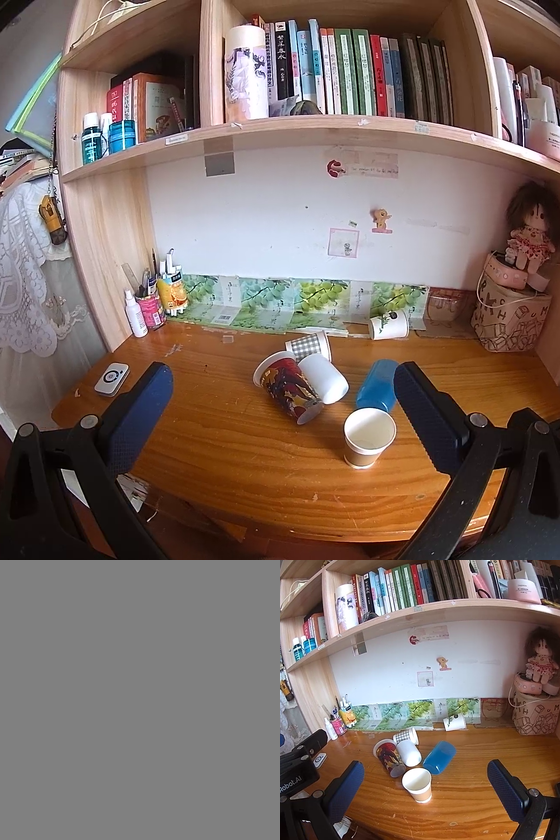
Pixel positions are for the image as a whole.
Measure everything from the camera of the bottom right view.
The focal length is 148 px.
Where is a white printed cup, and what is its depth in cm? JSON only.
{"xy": [454, 721], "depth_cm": 59.1}
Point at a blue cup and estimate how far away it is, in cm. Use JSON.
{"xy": [440, 760], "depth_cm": 42.6}
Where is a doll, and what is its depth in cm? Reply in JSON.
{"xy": [542, 663], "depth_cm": 38.6}
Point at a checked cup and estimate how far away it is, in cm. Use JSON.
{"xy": [405, 736], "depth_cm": 54.6}
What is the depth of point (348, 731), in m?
0.765
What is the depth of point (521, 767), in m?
0.382
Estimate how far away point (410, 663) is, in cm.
62.2
